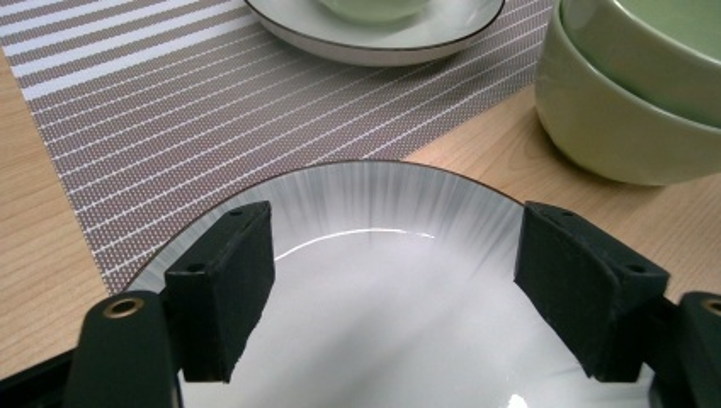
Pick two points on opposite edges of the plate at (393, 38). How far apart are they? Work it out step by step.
Physical span ≈ 12.3 cm
Edges: (272, 33), (482, 33)
Span in pixels = 482 - 272 = 210 px
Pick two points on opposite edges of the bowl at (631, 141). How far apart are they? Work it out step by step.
Physical span ≈ 9.0 cm
Edges: (539, 62), (691, 180)
Span in pixels = sqrt((691 - 539)^2 + (180 - 62)^2) = 192 px
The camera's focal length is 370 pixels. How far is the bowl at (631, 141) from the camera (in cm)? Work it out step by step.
Depth = focal length * physical span / span in pixels = 370 * 9.0 / 192 = 17.3 cm
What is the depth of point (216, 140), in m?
0.201
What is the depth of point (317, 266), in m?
0.155
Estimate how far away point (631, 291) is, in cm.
6.4
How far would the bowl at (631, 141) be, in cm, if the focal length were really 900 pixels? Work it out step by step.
Depth = focal length * physical span / span in pixels = 900 * 9.0 / 192 = 42.2 cm
